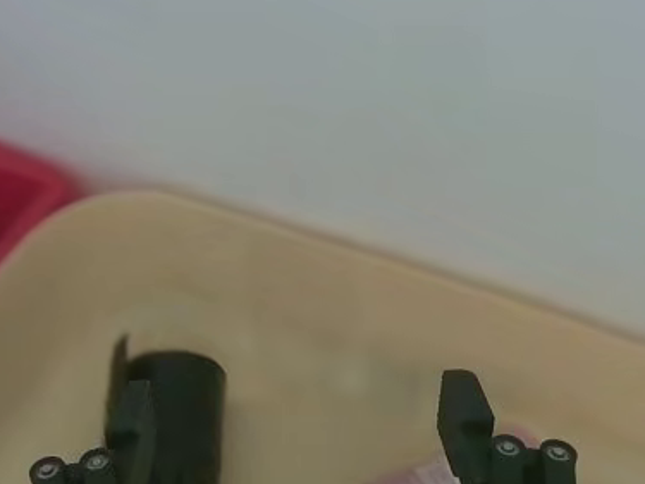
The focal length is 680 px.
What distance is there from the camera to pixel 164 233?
1.013ft

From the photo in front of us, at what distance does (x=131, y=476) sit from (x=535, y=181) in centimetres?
16.9

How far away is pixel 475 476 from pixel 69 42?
228 millimetres

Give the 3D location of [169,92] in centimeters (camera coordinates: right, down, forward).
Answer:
(-6.2, -6.1, 27.4)

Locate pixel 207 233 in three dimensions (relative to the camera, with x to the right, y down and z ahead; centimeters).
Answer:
(-5.2, -0.4, 30.3)

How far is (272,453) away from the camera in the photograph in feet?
1.008

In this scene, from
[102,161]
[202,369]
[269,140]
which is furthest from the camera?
[102,161]

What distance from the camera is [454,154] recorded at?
0.247m

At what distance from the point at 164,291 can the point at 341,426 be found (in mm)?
109

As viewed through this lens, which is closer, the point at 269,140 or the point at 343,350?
the point at 269,140

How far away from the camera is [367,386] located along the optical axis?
0.326 metres

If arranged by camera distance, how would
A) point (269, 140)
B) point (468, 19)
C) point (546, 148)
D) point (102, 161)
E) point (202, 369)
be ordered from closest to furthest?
point (468, 19)
point (546, 148)
point (269, 140)
point (202, 369)
point (102, 161)

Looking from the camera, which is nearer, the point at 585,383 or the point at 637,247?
the point at 637,247

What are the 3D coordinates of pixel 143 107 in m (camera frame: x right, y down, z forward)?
(-0.076, -0.057, 0.285)

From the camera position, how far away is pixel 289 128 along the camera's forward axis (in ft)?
0.870

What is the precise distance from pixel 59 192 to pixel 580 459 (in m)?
0.268

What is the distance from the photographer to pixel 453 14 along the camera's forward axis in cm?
21.0

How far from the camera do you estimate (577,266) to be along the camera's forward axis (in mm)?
264

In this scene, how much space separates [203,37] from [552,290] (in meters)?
0.167

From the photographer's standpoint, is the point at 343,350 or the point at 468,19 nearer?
the point at 468,19

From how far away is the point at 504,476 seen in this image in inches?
5.73

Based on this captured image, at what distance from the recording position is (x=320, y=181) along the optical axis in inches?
11.01

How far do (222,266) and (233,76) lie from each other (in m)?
0.094
